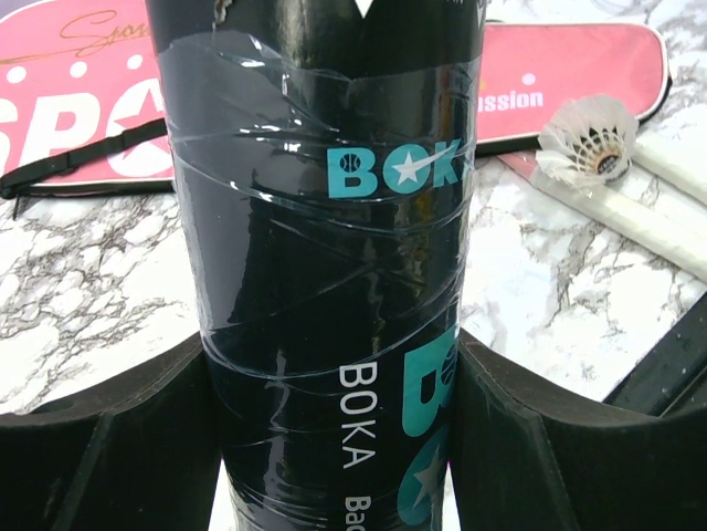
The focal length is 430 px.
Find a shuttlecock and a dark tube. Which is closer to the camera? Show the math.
Shuttlecock: at (588, 141), depth ~ 32.4 cm
Dark tube: at (323, 118), depth ~ 7.1 cm
Depths: 7.1 < 32.4
Answer: dark tube
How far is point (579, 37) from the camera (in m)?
0.353
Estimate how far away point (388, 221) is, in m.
0.079
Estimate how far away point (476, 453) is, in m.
0.097
